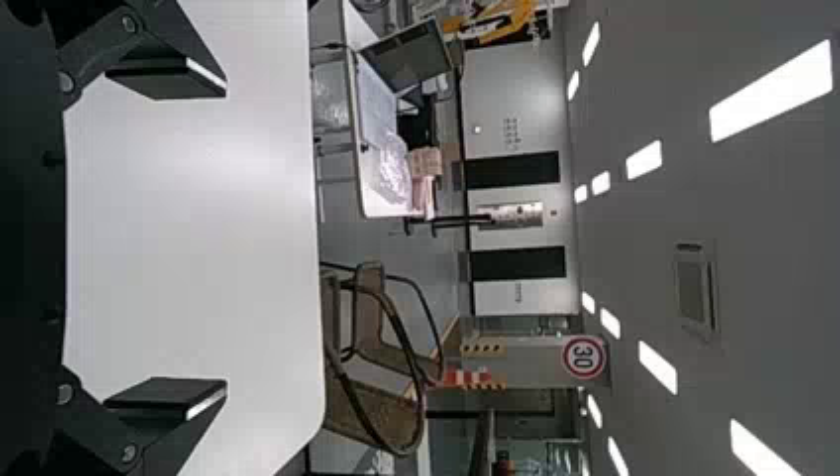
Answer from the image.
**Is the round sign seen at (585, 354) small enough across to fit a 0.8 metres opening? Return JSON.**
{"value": true}

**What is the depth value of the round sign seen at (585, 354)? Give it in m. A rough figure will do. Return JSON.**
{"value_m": 4.5}

